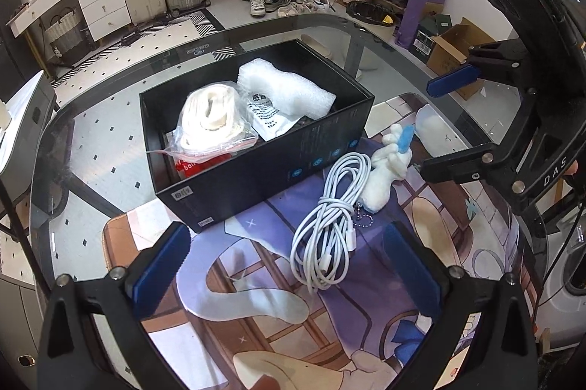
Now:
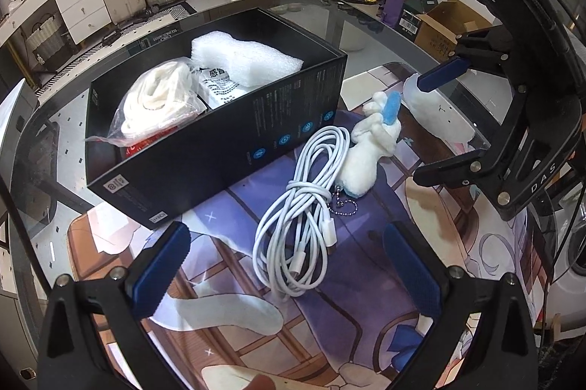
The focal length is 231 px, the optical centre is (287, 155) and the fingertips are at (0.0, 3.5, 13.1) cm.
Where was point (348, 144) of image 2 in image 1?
[369, 169]
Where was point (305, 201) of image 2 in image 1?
[334, 214]
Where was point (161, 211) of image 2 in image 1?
[209, 216]
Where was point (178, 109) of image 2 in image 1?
[237, 134]
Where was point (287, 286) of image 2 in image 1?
[318, 281]
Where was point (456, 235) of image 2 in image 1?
[452, 248]
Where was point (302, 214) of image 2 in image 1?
[330, 224]
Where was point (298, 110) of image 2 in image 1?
[332, 139]
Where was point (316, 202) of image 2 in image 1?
[342, 215]
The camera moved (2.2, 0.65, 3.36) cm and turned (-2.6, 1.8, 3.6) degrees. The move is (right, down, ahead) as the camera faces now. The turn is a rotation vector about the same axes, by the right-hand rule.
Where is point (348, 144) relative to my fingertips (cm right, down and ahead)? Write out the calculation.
Same point in image 1: (369, 169)
Lens distortion: too large to triangulate
Depth by eye ≈ 15.9 cm
Right of the camera = (x - centre x) × depth / focal length = (348 - 287) × 15.9 / 231 = 4.2 cm
Down from the camera = (y - centre y) × depth / focal length = (144 - 155) × 15.9 / 231 = -0.8 cm
Offset = (right, down, depth) - fingertips = (4.2, -0.8, 15.9) - (0.0, 3.5, 13.1) = (4.2, -4.3, 2.8) cm
Between the fingers? no
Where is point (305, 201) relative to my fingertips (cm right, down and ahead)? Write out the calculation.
Same point in image 1: (334, 214)
Lens distortion: too large to triangulate
Depth by eye ≈ 13.4 cm
Right of the camera = (x - centre x) × depth / focal length = (305 - 287) × 13.4 / 231 = 1.0 cm
Down from the camera = (y - centre y) × depth / focal length = (201 - 155) × 13.4 / 231 = 2.7 cm
Offset = (right, down, depth) - fingertips = (1.0, 2.7, 13.4) - (0.0, 3.5, 13.1) = (1.0, -0.8, 0.3) cm
Between the fingers? maybe
